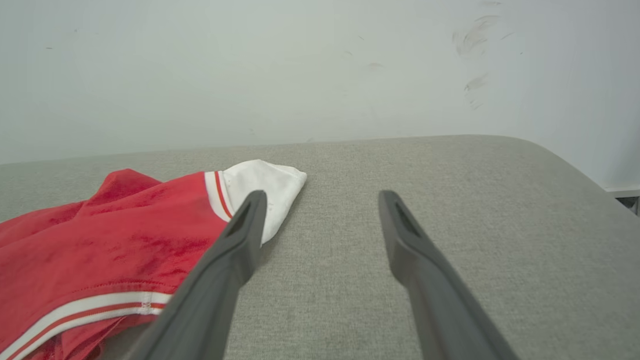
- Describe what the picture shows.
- A red garment with white trim lies on the left of a grey surface in front of a pale, scuffed wall, with two dark gripper fingers in the foreground.
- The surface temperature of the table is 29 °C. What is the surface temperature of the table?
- 29 °C
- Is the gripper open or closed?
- The gripper is open.
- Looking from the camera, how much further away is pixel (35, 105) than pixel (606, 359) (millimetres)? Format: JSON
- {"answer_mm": 441}
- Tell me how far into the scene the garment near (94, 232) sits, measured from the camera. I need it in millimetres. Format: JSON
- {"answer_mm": 198}
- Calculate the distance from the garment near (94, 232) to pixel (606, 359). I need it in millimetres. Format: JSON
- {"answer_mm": 353}
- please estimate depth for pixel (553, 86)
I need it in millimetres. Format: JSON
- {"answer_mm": 571}
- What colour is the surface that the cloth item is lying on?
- The surface is grey.
